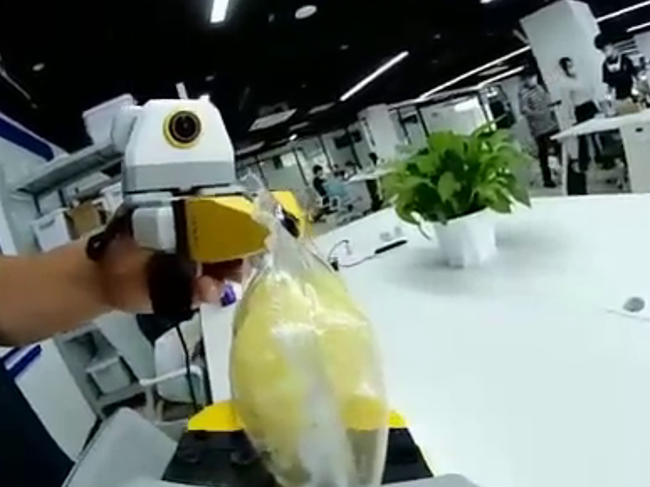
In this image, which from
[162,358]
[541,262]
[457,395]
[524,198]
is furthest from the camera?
[162,358]

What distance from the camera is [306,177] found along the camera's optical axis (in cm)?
561.0

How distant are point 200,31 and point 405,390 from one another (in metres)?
3.375

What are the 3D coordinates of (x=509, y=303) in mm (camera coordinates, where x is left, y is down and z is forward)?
(-335, 107, 572)

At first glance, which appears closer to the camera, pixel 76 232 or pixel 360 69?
pixel 76 232

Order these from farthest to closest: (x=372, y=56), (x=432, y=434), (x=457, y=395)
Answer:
(x=372, y=56) > (x=457, y=395) > (x=432, y=434)

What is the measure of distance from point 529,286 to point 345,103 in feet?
18.212

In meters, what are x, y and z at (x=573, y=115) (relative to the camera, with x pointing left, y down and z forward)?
(-3.763, -1.878, 4.077)

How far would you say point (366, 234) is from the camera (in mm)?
1536

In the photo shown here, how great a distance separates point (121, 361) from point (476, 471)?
2.484 metres

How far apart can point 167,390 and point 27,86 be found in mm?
2940

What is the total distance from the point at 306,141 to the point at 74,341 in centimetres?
449.8

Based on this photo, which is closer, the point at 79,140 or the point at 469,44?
the point at 79,140

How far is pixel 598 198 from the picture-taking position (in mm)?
820

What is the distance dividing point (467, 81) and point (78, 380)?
21.105 feet

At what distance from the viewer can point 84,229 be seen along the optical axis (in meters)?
1.959

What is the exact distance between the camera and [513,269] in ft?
2.259

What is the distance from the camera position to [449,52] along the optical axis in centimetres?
510.4

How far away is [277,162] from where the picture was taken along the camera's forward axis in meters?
5.483

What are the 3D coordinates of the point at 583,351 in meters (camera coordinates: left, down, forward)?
(-0.349, 0.144, 0.364)

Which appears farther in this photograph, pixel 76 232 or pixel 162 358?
pixel 76 232

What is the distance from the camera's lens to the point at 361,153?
5.650m

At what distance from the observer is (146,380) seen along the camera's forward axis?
1.204 metres
